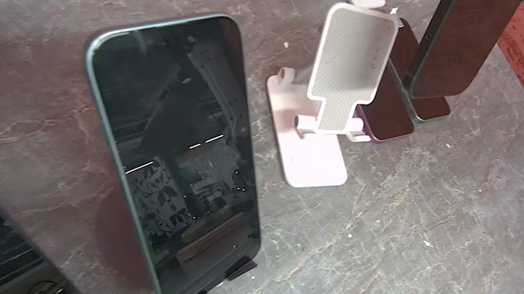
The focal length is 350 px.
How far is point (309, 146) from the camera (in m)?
0.33
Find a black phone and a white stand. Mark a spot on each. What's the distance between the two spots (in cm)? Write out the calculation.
Black phone: pixel (165, 72), depth ≈ 14.7 cm
White stand: pixel (360, 25), depth ≈ 25.1 cm
Gap across the image ≈ 11.4 cm
Depth gap = 25.1 - 14.7 = 10.4 cm
Straight-line distance = sqrt(gap across the image^2 + depth gap^2) = sqrt(11.4^2 + 10.4^2) = 15.4 cm
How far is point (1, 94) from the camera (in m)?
0.23
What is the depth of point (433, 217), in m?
0.38
